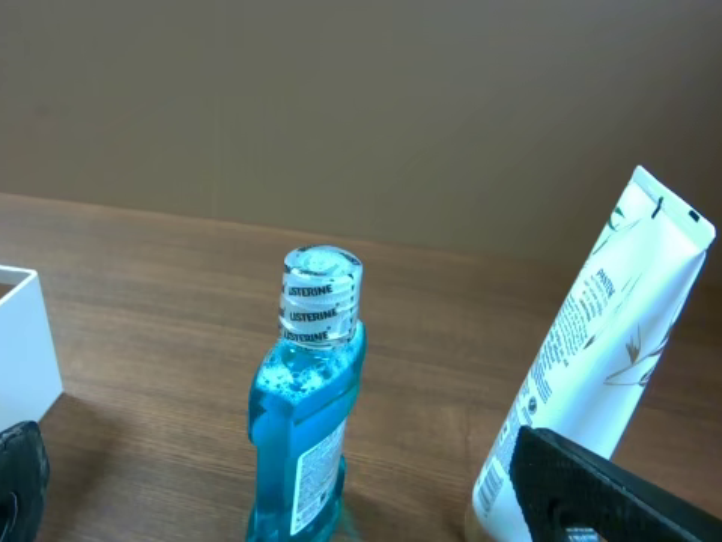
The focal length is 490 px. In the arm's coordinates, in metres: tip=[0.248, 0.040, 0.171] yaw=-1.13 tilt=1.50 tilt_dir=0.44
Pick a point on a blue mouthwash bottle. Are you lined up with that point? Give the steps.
Blue mouthwash bottle: pixel (309, 407)
Spot straight below the gripper: below the picture
Error right in the picture ~ 0.011 m
Error up in the picture ~ 0.073 m
Picture right, in the arm's axes = (cos(yaw), sin(yaw)) = (cos(-1.13), sin(-1.13)) = (0.427, -0.904)
Picture up, in the arm's axes = (-sin(yaw), cos(yaw)) = (0.904, 0.427)
Move = error right * picture right + error up * picture up = 0.011 * (0.427, -0.904) + 0.073 * (0.904, 0.427) = (0.071, 0.021) m
New position = tip + move = (0.248, 0.040) + (0.071, 0.021) = (0.319, 0.061) m
Length of the move = sqrt(0.071**2 + 0.021**2) = 0.074 m
Lined up (within 0.02 m)? 0.074 >= 0.02, so no
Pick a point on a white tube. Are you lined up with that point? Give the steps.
White tube: pixel (605, 354)
Spot straight below the gripper: below the picture
Error right in the picture ~ 0.122 m
Error up in the picture ~ 0.081 m
Picture right, in the arm's axes = (cos(yaw), sin(yaw)) = (cos(-1.13), sin(-1.13)) = (0.427, -0.904)
Picture up, in the arm's axes = (-sin(yaw), cos(yaw)) = (0.904, 0.427)
Move = error right * picture right + error up * picture up = 0.122 * (0.427, -0.904) + 0.081 * (0.904, 0.427) = (0.125, -0.076) m
New position = tip + move = (0.248, 0.040) + (0.125, -0.076) = (0.373, -0.036) m
Length of the move = sqrt(0.125**2 + (-0.076)**2) = 0.146 m
Lined up (within 0.02 m)? 0.146 >= 0.02, so no
